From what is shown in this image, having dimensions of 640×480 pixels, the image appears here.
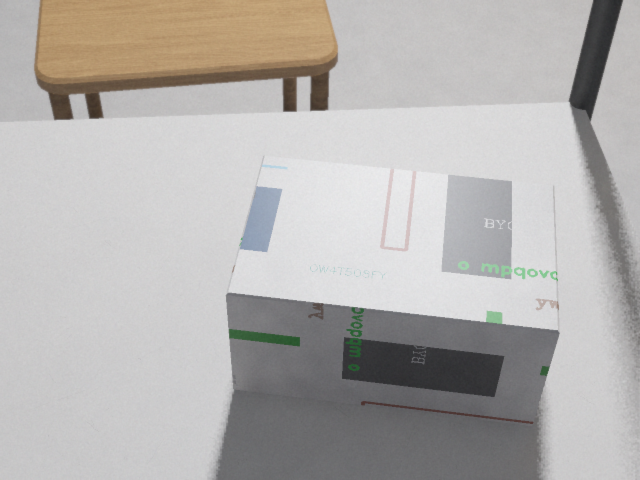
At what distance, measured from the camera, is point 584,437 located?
15.40 inches

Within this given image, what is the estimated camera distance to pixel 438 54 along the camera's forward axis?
2237 mm

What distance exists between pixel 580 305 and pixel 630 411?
56 millimetres

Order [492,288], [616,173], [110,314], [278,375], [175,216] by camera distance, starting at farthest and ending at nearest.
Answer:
[616,173] > [175,216] > [110,314] > [278,375] > [492,288]

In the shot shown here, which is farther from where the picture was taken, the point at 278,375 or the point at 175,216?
the point at 175,216

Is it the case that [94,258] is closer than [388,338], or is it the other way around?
[388,338]

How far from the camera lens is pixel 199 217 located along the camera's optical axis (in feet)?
1.552

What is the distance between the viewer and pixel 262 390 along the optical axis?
0.401m

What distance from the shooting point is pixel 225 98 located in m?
2.116

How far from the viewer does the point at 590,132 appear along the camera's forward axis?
1.709ft

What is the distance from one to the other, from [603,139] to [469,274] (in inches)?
69.46

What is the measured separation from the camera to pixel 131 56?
4.725ft

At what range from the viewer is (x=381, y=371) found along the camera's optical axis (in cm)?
38.2

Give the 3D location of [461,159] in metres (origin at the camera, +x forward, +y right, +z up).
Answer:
(0.505, 0.071, 0.041)

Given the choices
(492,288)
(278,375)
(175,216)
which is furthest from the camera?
(175,216)

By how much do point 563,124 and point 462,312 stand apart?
204mm

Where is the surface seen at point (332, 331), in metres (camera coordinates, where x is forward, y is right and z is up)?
(0.368, 0.005, -0.034)

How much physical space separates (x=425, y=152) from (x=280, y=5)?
108.3 cm

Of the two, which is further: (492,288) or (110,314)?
(110,314)

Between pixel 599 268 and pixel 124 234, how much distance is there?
219mm

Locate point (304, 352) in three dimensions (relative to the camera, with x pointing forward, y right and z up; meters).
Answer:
(0.380, -0.006, -0.043)

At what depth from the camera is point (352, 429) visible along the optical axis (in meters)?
0.392

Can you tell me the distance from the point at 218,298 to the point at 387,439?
0.101 meters
